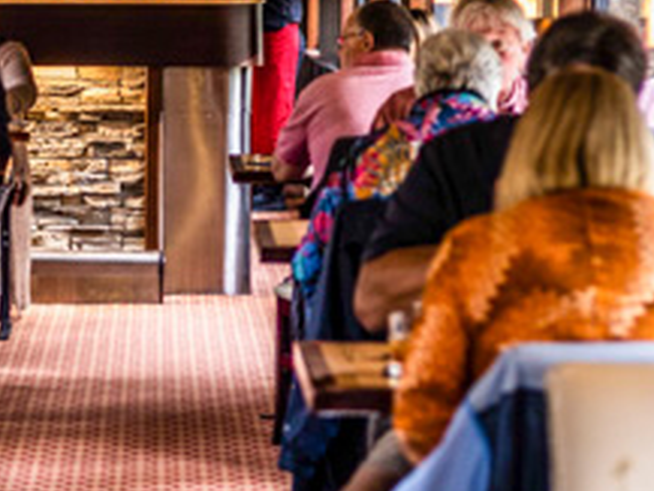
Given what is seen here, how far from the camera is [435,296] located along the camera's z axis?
410 centimetres

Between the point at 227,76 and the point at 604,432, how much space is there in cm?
779

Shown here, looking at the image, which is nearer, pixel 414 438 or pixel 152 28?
pixel 414 438

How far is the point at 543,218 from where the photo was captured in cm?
401

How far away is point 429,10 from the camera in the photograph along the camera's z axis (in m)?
11.8

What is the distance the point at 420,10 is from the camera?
38.4 ft

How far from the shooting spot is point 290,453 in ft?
19.5

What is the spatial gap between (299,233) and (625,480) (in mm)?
3234

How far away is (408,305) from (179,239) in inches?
255

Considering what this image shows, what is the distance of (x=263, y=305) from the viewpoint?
11.0 m

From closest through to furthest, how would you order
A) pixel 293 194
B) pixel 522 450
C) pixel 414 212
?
pixel 522 450, pixel 414 212, pixel 293 194

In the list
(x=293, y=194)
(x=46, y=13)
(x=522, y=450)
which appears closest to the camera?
(x=522, y=450)

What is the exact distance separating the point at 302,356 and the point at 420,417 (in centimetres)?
71

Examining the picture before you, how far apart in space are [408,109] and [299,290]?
26.9 inches

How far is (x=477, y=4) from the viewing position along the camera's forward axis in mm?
6768

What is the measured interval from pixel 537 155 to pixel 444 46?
1889mm

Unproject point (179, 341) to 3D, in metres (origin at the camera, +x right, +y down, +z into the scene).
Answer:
(-0.64, 0.42, 9.99)

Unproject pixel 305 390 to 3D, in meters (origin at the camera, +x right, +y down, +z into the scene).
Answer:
(-0.04, 0.28, 4.55)

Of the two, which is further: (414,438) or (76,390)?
(76,390)

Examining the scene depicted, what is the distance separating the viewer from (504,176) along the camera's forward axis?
13.4 ft

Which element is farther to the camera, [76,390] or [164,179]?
[164,179]

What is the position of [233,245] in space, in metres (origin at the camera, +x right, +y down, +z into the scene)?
(-0.46, 0.00, 11.27)

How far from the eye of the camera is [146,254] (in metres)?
11.1
